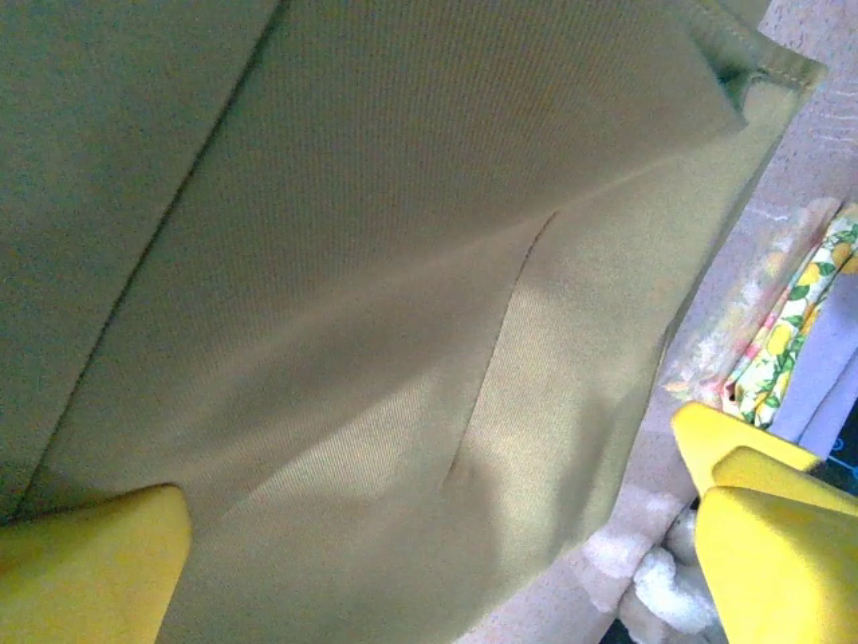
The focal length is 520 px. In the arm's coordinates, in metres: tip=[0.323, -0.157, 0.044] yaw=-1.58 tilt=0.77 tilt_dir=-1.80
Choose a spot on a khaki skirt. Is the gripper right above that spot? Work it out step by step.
Khaki skirt: at (376, 269)
Going straight down, the gripper lands at: (355, 437)
Gap right in the image ≈ 0.006 m
Gap up in the image ≈ 0.040 m
Image right, in the arm's axes = (cos(yaw), sin(yaw)) = (cos(-1.58), sin(-1.58)) = (-0.009, -1.000)
Image up, in the arm's axes = (-sin(yaw), cos(yaw)) = (1.000, -0.009)
Move = gap right × image right + gap up × image up = 0.006 × (-0.009, -1.000) + 0.040 × (1.000, -0.009) = (0.040, -0.006) m
New position = tip + move = (0.323, -0.157) + (0.040, -0.006) = (0.363, -0.163) m
Distance to move = √(0.040² + (-0.006)²) = 0.040 m
Lined up (within 0.02 m)? 0.040 ≥ 0.02, so no
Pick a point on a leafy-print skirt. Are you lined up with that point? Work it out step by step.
Leafy-print skirt: at (802, 306)
Going straight down, the gripper lands at: (355, 437)
Gap right in the image ≈ 0.404 m
Gap up in the image ≈ -0.147 m, after correcting for the viewing angle (in raw pixels, the point is above the landing spot)
Image right, in the arm's axes = (cos(yaw), sin(yaw)) = (cos(-1.58), sin(-1.58)) = (-0.009, -1.000)
Image up, in the arm's axes = (-sin(yaw), cos(yaw)) = (1.000, -0.009)
Move = gap right × image right + gap up × image up = 0.404 × (-0.009, -1.000) + (-0.147) × (1.000, -0.009) = (-0.151, -0.403) m
New position = tip + move = (0.323, -0.157) + (-0.151, -0.403) = (0.172, -0.560) m
Distance to move = √((-0.151)² + (-0.403)²) = 0.430 m
Lined up (within 0.02 m)? 0.430 ≥ 0.02, so no
